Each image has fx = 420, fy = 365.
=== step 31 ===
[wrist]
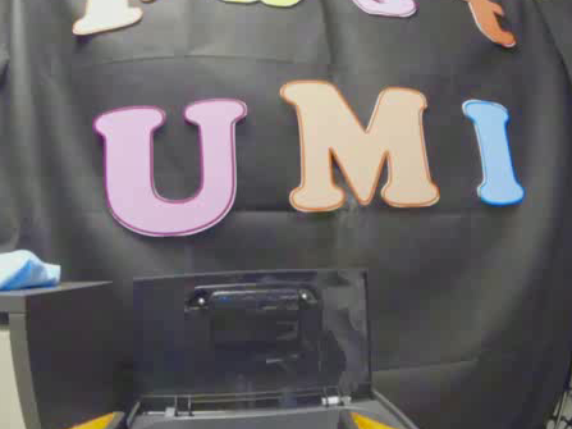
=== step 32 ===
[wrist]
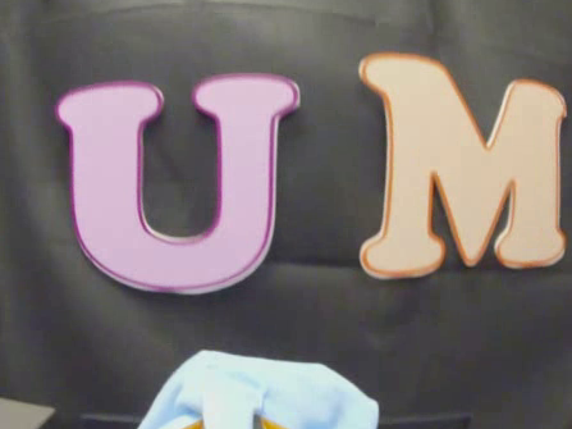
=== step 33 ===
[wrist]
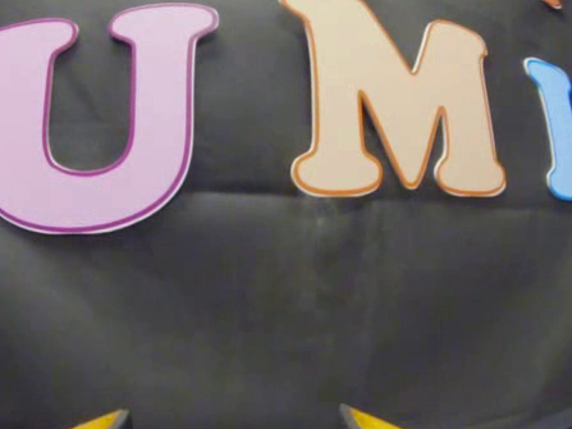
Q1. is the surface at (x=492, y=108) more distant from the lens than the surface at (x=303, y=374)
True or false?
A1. True

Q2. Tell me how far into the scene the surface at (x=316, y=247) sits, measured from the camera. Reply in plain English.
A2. Roughly 40.6 cm from the viewpoint.

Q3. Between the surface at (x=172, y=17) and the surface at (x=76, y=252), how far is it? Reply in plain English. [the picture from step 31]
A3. roughly 64.1 cm

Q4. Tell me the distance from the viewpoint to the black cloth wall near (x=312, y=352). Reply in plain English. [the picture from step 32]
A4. It's about 51.1 cm away.

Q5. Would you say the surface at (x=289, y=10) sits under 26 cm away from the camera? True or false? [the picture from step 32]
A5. False

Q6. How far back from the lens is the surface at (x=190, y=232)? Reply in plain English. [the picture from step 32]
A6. I'd estimate 50.5 cm.

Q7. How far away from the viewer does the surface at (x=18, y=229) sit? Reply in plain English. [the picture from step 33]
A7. Close to 34.4 cm.

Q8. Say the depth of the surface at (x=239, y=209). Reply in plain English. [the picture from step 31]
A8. I'd estimate 80.2 cm.

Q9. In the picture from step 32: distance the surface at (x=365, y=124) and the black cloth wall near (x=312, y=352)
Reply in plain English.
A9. Roughly 33.7 cm.

